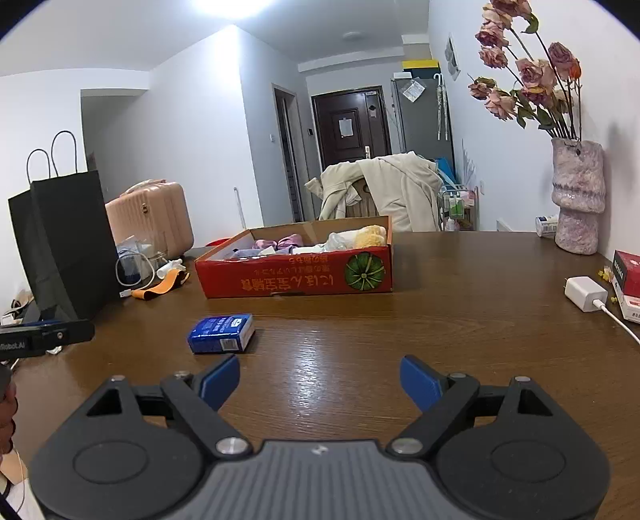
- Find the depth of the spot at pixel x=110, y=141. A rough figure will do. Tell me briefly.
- Measured from the camera, the spot at pixel x=110, y=141 is 3028 mm away.
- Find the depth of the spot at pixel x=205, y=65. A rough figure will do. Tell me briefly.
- Measured from the camera, the spot at pixel x=205, y=65 is 2354 mm away.
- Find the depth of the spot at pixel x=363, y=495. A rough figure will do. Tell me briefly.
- Measured from the camera, the spot at pixel x=363, y=495 is 40 mm away.
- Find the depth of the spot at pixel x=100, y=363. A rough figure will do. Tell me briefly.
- Measured from the camera, the spot at pixel x=100, y=363 is 345 mm away.
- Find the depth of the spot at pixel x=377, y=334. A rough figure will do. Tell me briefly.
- Measured from the camera, the spot at pixel x=377, y=334 is 335 mm away.
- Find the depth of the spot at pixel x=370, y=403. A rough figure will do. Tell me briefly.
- Measured from the camera, the spot at pixel x=370, y=403 is 239 mm away.
